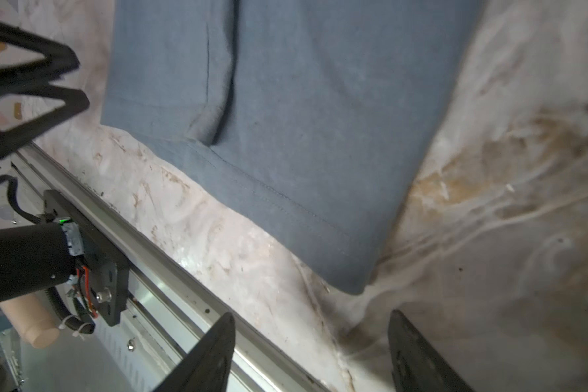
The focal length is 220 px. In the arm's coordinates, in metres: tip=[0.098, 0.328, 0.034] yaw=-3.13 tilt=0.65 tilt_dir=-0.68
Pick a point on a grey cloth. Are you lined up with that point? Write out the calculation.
Grey cloth: at (291, 99)
Spot straight below the gripper: (328, 302)
Gap right in the picture ≈ -0.016 m
Gap up in the picture ≈ 0.092 m
Picture right, in the arm's axes = (cos(yaw), sin(yaw)) = (cos(-3.13), sin(-3.13)) = (-1.000, -0.012)
Picture up, in the arm's axes = (-sin(yaw), cos(yaw)) = (0.012, -1.000)
Move = gap right · picture right + gap up · picture up = -0.016 · (-1.000, -0.012) + 0.092 · (0.012, -1.000) = (0.017, -0.092) m
Target = tip + move = (0.098, 0.328) + (0.017, -0.092) = (0.115, 0.236) m
Distance to move = √(0.017² + (-0.092)²) = 0.094 m
Lined up (within 0.02 m)? 0.094 ≥ 0.02, so no
